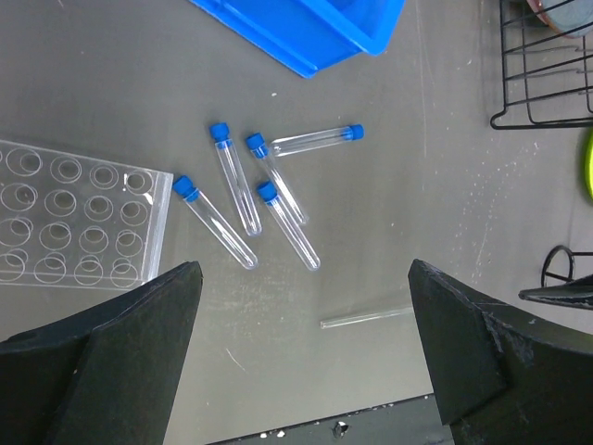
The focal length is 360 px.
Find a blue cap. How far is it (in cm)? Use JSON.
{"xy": [183, 187], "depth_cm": 25.1}
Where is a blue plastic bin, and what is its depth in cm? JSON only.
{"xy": [309, 34], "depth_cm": 23.6}
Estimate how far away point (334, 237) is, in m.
0.327
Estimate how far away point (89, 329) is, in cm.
8.0
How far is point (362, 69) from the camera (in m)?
0.321
